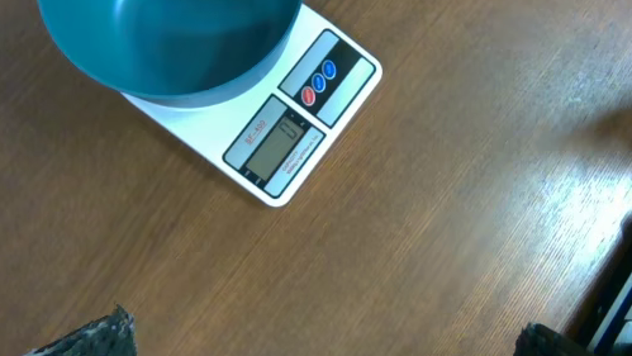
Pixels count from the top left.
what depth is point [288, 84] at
Approximately 34.2 centimetres
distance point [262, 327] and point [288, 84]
Approximately 19.8 centimetres
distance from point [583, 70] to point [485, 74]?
Approximately 9.3 centimetres
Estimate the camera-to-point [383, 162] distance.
Approximately 35.3 centimetres
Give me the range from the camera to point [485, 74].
Approximately 36.9 centimetres
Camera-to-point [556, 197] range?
Approximately 34.9 centimetres
